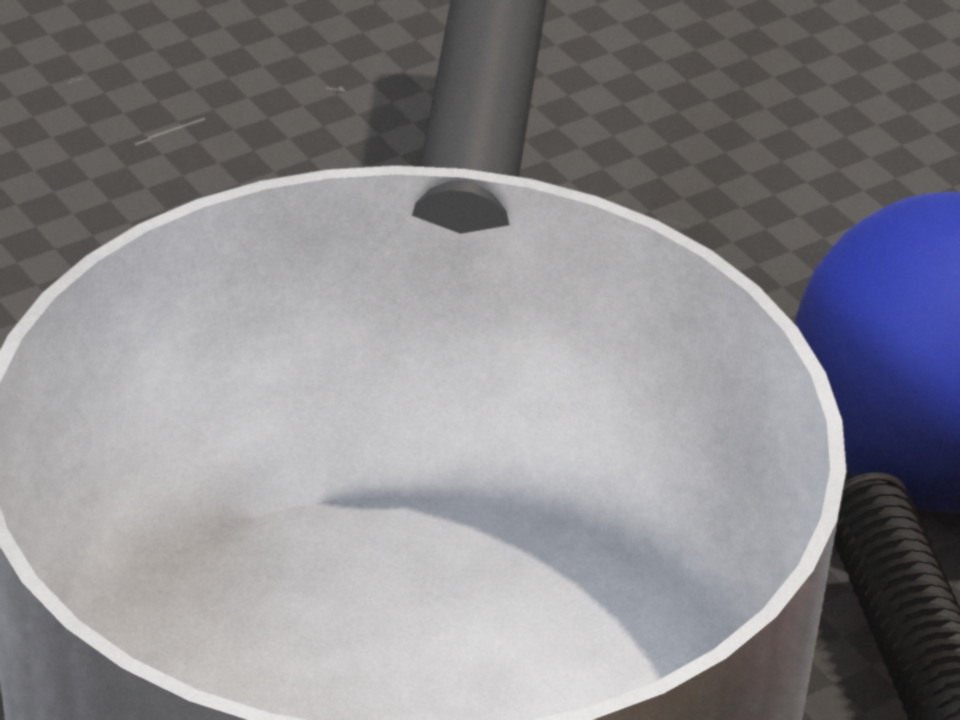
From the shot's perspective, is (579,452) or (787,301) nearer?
(579,452)

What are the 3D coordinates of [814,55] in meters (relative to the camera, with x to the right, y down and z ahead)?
(0.092, -0.084, 0.923)

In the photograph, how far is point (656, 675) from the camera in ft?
2.40

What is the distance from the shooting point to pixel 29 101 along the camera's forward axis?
894 mm

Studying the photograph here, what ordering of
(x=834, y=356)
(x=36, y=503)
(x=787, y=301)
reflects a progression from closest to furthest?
(x=36, y=503), (x=834, y=356), (x=787, y=301)

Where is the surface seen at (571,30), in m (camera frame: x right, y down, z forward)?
(0.025, -0.092, 0.928)

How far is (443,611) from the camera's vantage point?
74.4 cm

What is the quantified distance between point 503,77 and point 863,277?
0.301 feet

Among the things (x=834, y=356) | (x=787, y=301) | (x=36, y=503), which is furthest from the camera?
(x=787, y=301)

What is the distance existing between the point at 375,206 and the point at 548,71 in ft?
0.66

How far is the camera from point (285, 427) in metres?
0.75

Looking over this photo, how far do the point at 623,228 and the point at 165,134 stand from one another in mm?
212

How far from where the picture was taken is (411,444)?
0.76 m

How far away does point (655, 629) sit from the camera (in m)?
0.74

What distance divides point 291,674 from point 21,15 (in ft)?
0.89

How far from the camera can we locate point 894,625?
71.1 cm

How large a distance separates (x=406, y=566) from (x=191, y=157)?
6.64 inches

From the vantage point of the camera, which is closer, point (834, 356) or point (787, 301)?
point (834, 356)

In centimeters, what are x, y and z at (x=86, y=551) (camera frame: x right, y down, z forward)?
(-8.6, 4.2, 72.8)

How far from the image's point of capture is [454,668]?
2.398 feet

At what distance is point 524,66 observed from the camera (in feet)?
2.44

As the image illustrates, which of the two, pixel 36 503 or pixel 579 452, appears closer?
pixel 36 503

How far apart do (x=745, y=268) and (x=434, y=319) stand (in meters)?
0.13
